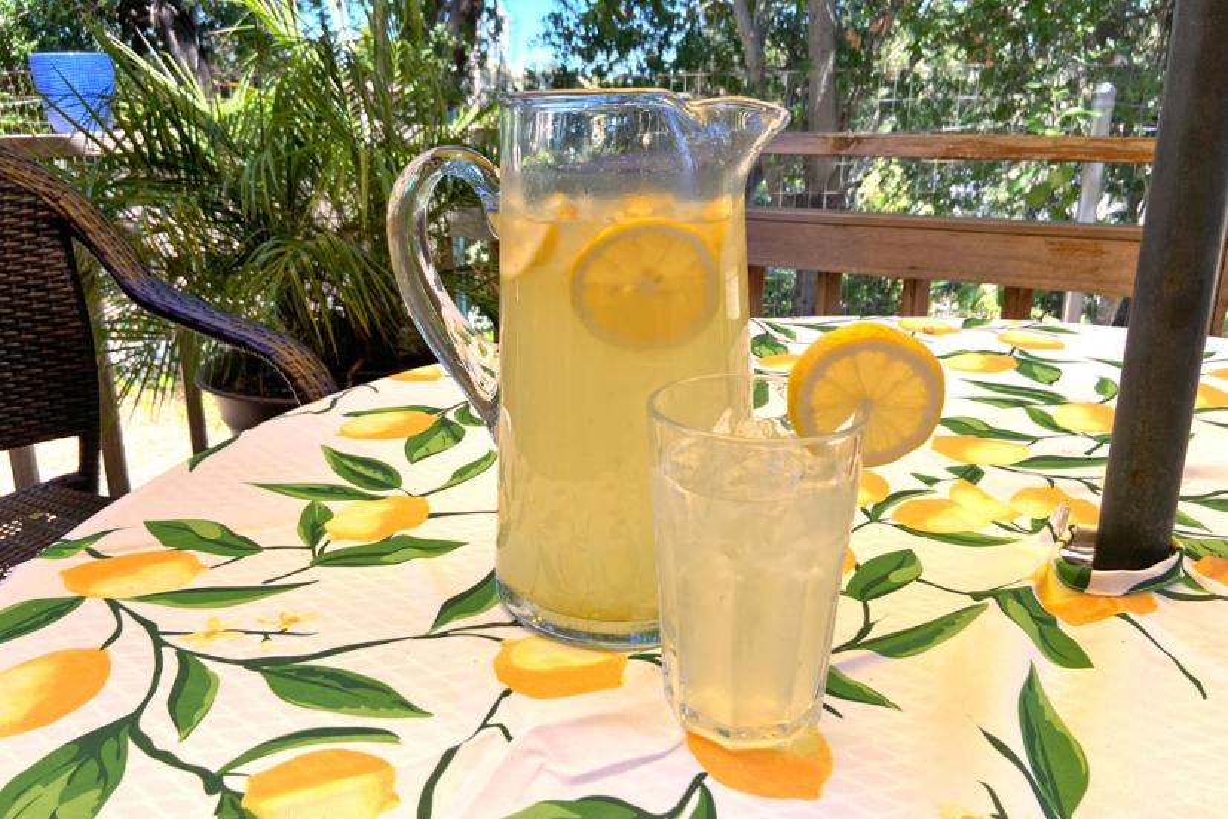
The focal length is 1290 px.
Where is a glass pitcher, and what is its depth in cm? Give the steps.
Position in the image: (588, 325)
Edge pixels: (557, 632), (619, 89)
Apparent size = √((619 − 557)² + (632 − 89)²) = 547 px
Actual size ≈ 23.7 cm
Depth = focal length × actual size ÷ apparent size = 1290 × 23.7 ÷ 547 = 55.9 cm
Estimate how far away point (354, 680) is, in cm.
54.0
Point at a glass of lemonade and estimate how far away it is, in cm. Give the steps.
Position in the image: (747, 554)
Edge pixels: (738, 376), (753, 744)
Apparent size = √((753 − 738)² + (744 − 376)²) = 368 px
Actual size ≈ 14.5 cm
Depth = focal length × actual size ÷ apparent size = 1290 × 14.5 ÷ 368 = 50.8 cm
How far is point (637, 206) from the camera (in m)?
0.547
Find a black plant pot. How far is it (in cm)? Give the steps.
Position in the image: (239, 399)
Edge pixels: (196, 373), (275, 417)
Apparent size = √((275 − 196)² + (417 − 373)²) = 90 px
Actual size ≈ 12.6 cm
Depth = focal length × actual size ÷ apparent size = 1290 × 12.6 ÷ 90 = 180.6 cm
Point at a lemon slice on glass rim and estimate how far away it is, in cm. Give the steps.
Position in the image: (869, 389)
Edge pixels: (790, 374), (942, 404)
Apparent size = √((942 − 790)² + (404 − 374)²) = 155 px
Actual size ≈ 6.5 cm
Depth = focal length × actual size ÷ apparent size = 1290 × 6.5 ÷ 155 = 54.1 cm
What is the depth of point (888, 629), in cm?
58.2
